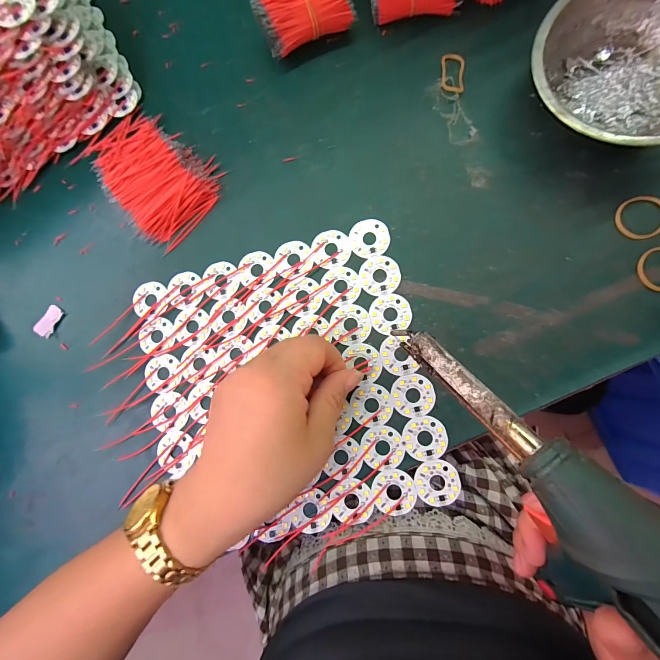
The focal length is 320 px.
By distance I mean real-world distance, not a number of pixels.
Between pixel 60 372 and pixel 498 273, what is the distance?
1.175ft

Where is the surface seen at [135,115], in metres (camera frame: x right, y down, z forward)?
(-0.172, -0.191, 0.280)

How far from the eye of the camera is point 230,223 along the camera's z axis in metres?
0.263

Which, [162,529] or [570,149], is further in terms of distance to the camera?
[570,149]

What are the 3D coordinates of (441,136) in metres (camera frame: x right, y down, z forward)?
(0.089, -0.153, 0.250)

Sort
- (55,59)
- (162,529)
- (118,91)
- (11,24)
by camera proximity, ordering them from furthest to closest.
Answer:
(118,91)
(55,59)
(11,24)
(162,529)

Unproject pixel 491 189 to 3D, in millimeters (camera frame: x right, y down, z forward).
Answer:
(123, -107, 240)

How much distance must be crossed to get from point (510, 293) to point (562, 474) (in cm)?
13.2

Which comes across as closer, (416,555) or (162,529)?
(162,529)

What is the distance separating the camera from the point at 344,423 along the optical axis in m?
0.232

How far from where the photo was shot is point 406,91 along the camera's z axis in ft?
0.842

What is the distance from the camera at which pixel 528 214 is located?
236 millimetres

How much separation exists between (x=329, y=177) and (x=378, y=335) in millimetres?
135

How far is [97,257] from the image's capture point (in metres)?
0.270

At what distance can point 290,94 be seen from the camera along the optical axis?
269 mm

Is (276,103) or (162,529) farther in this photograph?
(276,103)

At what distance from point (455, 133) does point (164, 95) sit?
25.3 cm

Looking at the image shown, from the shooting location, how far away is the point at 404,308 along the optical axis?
0.779ft

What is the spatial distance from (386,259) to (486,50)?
0.186 meters

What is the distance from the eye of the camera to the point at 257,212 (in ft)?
0.860

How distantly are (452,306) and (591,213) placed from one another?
0.122 metres

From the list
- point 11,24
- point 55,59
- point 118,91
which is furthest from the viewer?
point 118,91

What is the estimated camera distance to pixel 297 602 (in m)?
0.283
